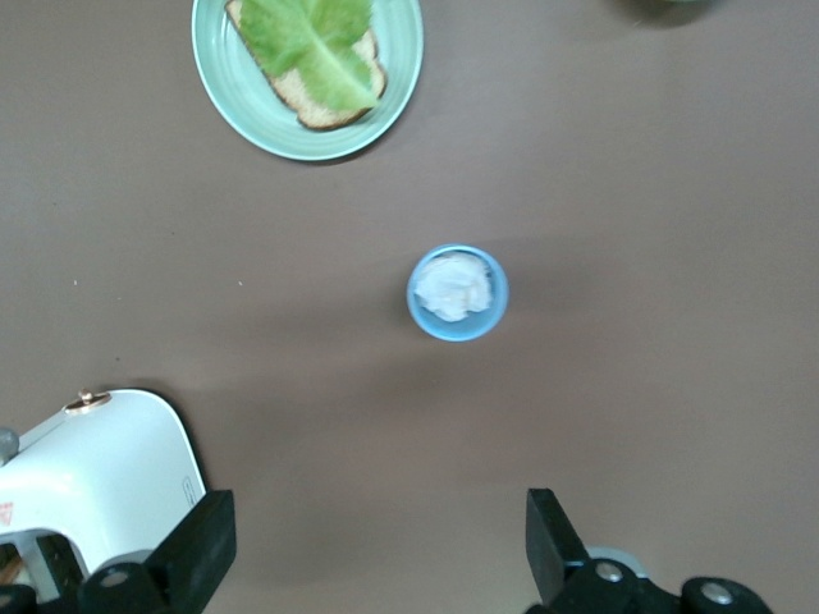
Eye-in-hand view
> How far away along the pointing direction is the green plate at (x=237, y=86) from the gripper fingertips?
That'd be 30.8 centimeters.
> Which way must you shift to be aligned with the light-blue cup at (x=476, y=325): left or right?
I'm going with right.
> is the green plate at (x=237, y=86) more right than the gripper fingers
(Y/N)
N.
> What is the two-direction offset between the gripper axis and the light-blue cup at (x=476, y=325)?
Shift 6.4 centimeters right and 2.8 centimeters up.
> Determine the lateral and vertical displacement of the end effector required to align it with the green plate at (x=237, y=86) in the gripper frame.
It's 15.1 centimeters left and 24.3 centimeters up in the gripper's frame.
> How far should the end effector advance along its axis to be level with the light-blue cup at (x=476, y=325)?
Approximately 26.5 centimeters.
